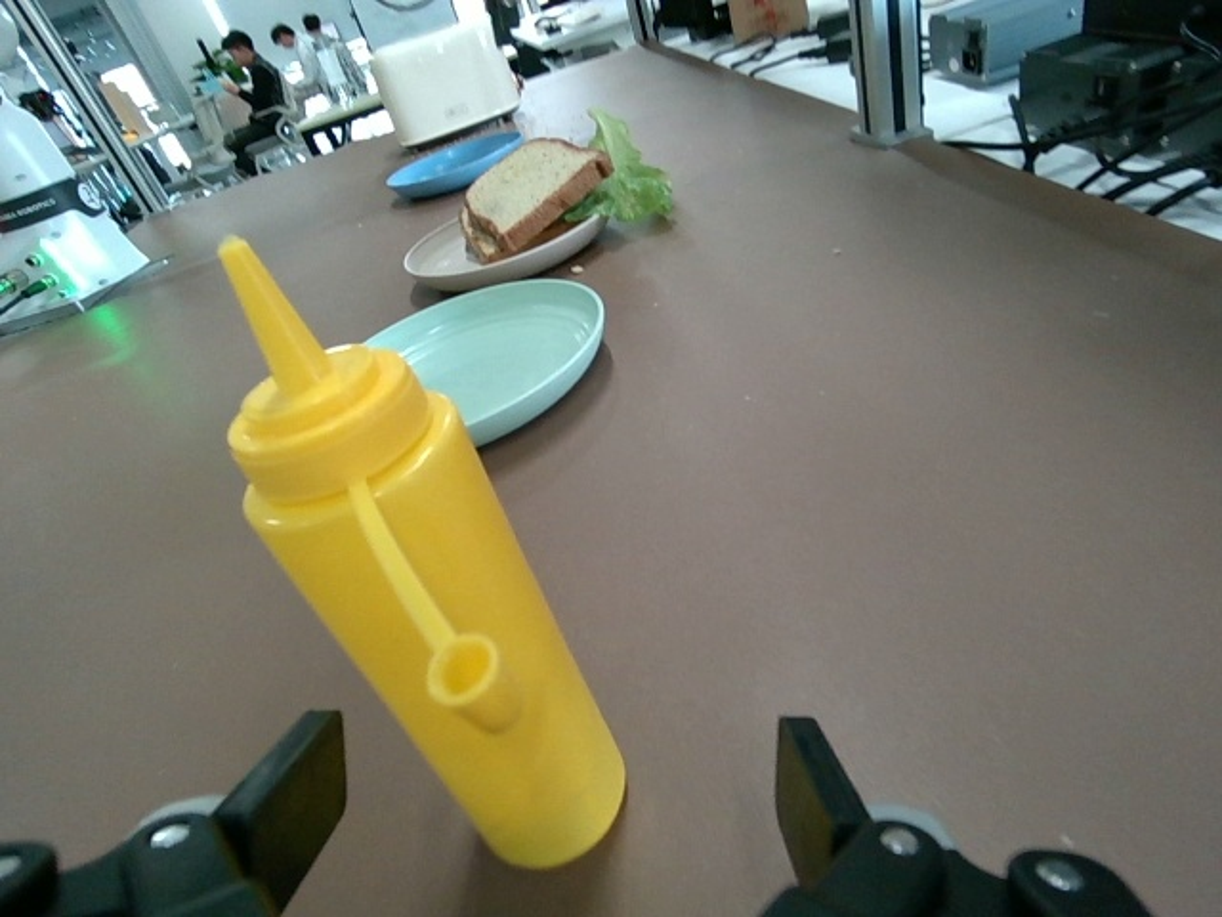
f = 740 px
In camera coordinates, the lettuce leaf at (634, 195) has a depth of 0.626 m.
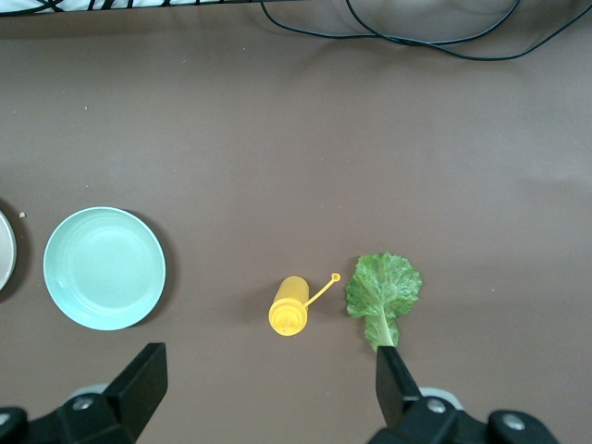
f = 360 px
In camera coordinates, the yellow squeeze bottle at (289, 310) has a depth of 0.429 m.
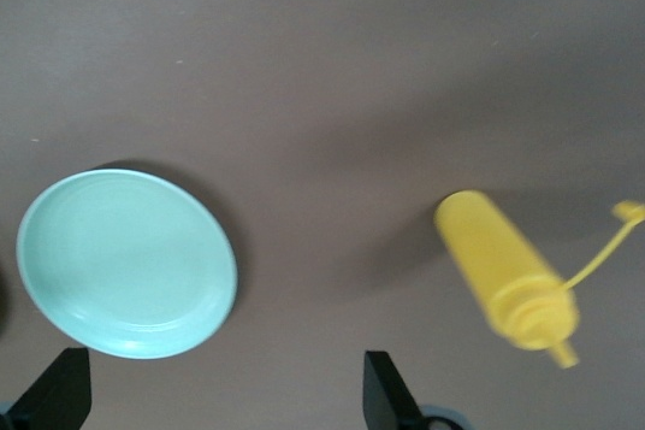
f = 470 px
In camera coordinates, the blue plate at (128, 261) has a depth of 0.439 m.
